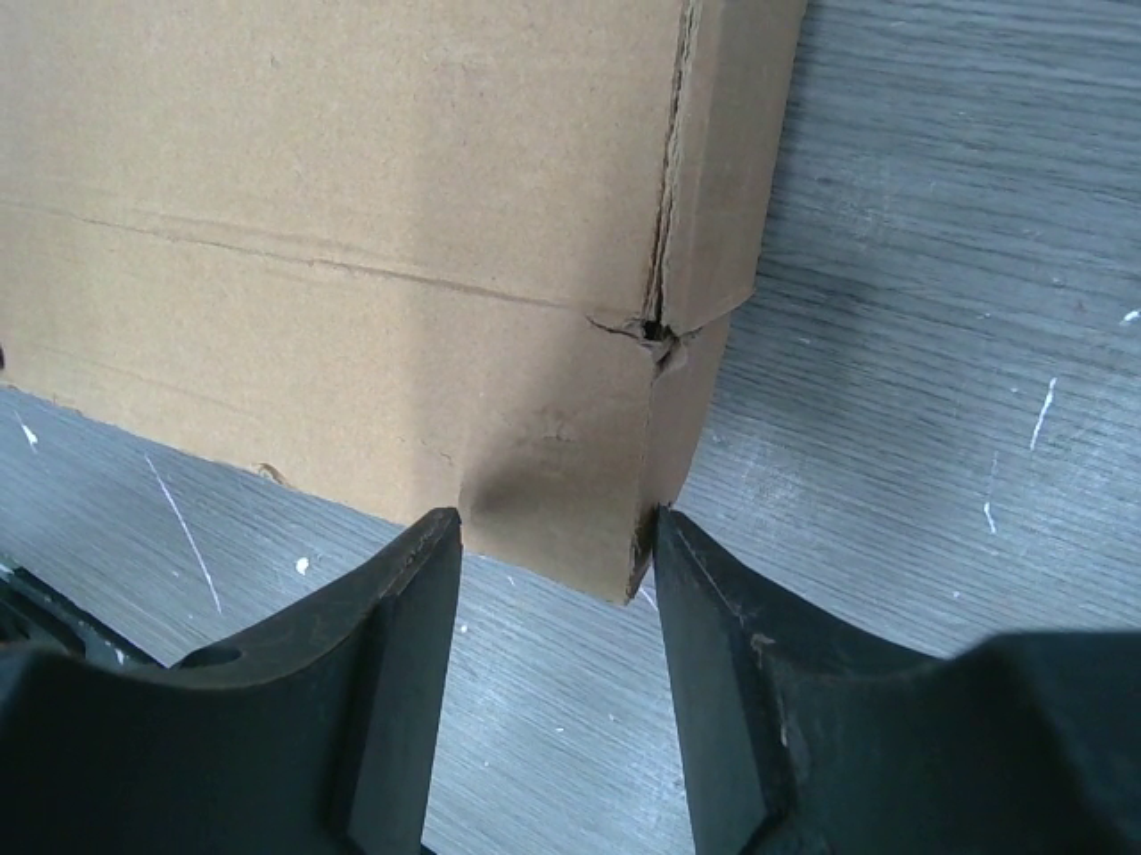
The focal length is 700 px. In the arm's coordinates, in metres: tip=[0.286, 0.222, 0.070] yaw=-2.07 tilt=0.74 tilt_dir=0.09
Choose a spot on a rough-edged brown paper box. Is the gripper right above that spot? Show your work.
Rough-edged brown paper box: pixel (402, 257)
Where the gripper would land: (550, 519)
Gap right in the picture ~ -0.029 m
Gap up in the picture ~ 0.054 m
Picture right, in the arm's axes = (cos(yaw), sin(yaw)) = (cos(-2.07), sin(-2.07)) = (-0.479, -0.878)
Picture up, in the arm's axes = (-sin(yaw), cos(yaw)) = (0.878, -0.479)
Move = gap right * picture right + gap up * picture up = -0.029 * (-0.479, -0.878) + 0.054 * (0.878, -0.479) = (0.061, 0.000) m
Target = tip + move = (0.286, 0.222) + (0.061, 0.000) = (0.347, 0.222) m
Length of the move = sqrt(0.061**2 + 0.000**2) = 0.061 m
Lined up (within 0.02 m)? 0.061 >= 0.02, so no
